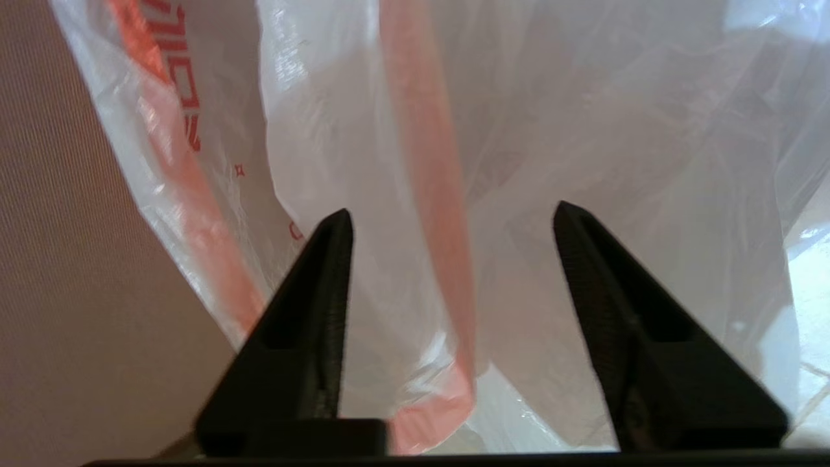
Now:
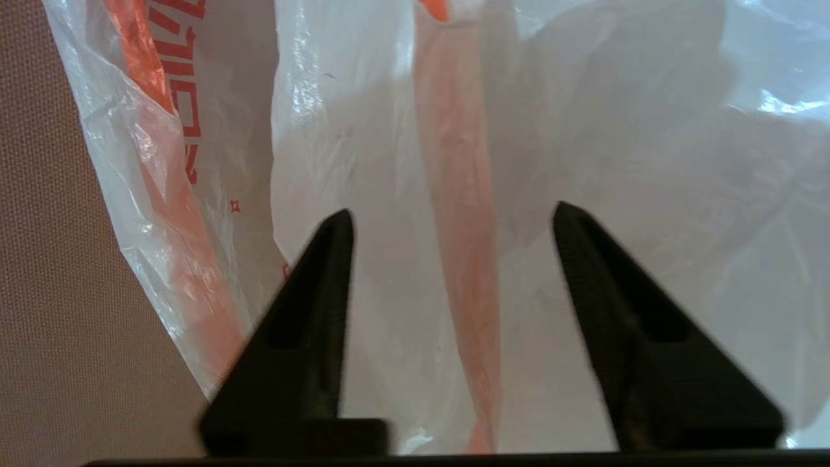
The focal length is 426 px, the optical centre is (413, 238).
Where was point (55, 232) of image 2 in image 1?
[84, 199]
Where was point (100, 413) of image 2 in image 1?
[138, 358]
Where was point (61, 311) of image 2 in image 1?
[96, 268]
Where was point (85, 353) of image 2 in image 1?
[120, 305]
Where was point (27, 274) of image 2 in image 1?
[66, 236]
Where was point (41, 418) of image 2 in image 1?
[91, 360]
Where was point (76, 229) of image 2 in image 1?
[101, 196]
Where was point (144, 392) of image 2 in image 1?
[174, 340]
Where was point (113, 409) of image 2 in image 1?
[149, 355]
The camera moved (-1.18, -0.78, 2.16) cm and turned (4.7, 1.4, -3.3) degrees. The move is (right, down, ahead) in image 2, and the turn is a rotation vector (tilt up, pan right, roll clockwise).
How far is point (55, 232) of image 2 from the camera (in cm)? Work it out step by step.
Match in image 1: (84, 199)
Lens distortion: small
Corrected for the turn = (84, 199) rotated by (-4.7, -1.4, 3.3) degrees = (71, 214)
Parallax in y = 214 - 232 = -18 px
Pixels from centre = 214 - 238 = -24 px
Depth = (focal length · move down - pixels from centre · move ahead) / parallax = (426 · (-0.78) - (-24) · 2.16) / (-18) = (-332.28 - (-51.84)) / (-18) = -280.44 / (-18) = 15.6 cm
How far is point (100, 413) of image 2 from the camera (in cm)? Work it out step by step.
Match in image 1: (138, 358)
Lens distortion: small
Corrected for the turn = (138, 358) rotated by (-4.7, -1.4, 3.3) degrees = (108, 382)
Parallax in y = 382 - 413 = -31 px
Pixels from centre = 382 - 238 = 144 px
Depth = (focal length · move down - pixels from centre · move ahead) / parallax = (426 · (-0.78) - 144 · 2.16) / (-31) = (-332.28 - 311.04) / (-31) = -643.32 / (-31) = 20.8 cm
